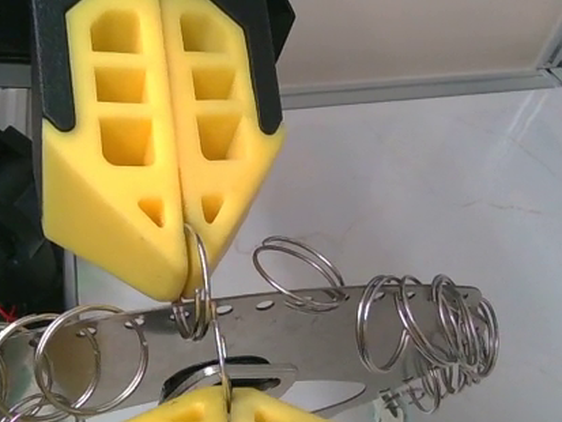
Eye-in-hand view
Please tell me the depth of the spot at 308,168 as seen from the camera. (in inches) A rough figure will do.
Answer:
23in
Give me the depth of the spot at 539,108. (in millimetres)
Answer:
734mm
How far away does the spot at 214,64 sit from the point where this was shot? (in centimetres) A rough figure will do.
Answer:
11cm
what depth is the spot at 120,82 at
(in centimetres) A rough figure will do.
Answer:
10cm
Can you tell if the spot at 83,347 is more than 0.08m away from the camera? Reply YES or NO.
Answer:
YES
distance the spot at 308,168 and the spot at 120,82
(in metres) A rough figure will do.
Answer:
0.49m
